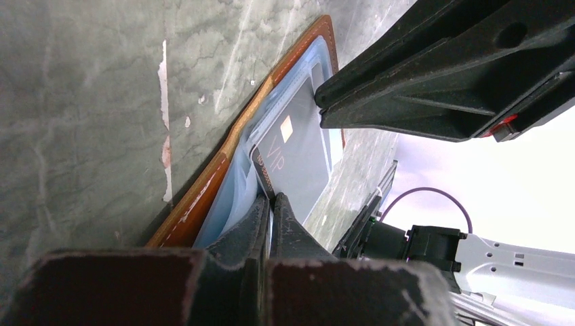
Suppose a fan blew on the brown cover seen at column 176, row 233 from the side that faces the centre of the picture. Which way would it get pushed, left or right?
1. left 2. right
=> 1
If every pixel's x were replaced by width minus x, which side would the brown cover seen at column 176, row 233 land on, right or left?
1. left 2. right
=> 2
